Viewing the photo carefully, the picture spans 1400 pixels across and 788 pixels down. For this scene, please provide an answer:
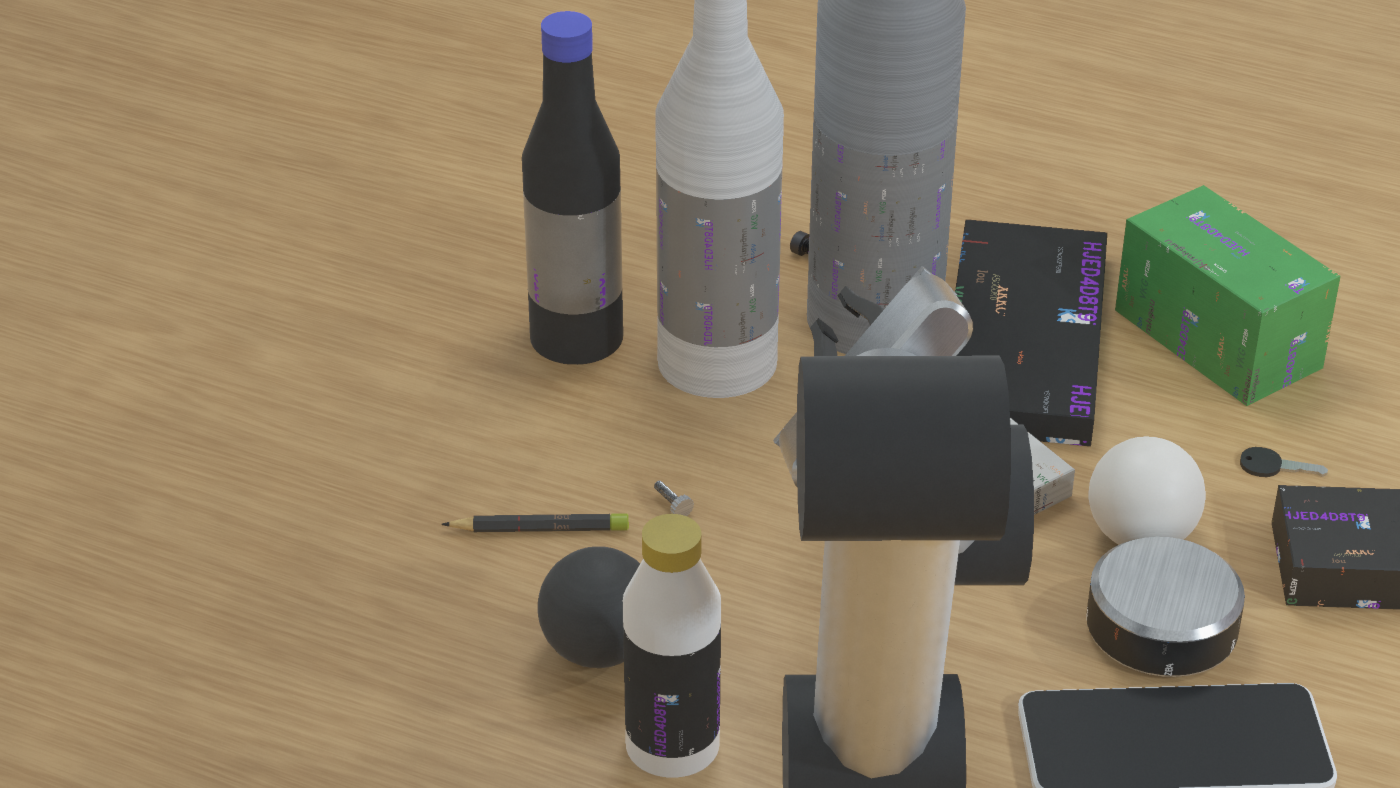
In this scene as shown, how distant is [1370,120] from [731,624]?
699mm

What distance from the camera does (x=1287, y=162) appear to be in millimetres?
1871

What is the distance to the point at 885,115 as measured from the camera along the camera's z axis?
158.0 cm

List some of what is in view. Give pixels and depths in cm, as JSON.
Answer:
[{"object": "bottle", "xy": [572, 206], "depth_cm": 161.3}, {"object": "ball", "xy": [587, 605], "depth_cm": 143.4}]

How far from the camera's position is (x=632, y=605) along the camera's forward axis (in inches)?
53.33

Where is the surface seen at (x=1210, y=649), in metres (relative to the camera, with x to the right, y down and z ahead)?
(0.280, 0.140, 1.461)

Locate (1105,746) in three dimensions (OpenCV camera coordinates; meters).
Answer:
(0.216, 0.188, 1.420)

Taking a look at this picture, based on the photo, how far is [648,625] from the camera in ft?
4.42

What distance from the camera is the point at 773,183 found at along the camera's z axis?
1.58 metres

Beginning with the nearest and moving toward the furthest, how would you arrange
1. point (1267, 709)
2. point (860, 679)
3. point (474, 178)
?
point (860, 679)
point (1267, 709)
point (474, 178)

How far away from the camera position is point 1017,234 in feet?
5.78

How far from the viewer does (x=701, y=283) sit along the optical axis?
1610mm

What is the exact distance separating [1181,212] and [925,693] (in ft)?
2.00

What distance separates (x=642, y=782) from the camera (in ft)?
4.63

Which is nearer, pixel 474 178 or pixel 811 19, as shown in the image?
pixel 474 178

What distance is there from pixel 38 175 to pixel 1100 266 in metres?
0.73

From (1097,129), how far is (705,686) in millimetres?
685

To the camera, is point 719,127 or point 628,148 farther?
point 628,148
